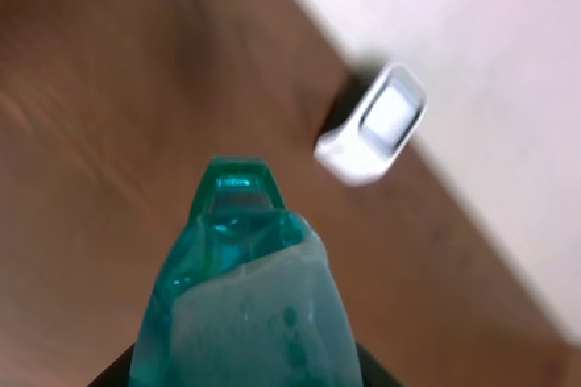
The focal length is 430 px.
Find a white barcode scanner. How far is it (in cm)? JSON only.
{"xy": [359, 148], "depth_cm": 51.2}
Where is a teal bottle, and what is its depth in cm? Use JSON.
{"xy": [247, 383], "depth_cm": 6.6}
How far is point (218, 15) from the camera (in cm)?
48.3
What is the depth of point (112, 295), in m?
0.418
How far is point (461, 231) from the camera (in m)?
0.720
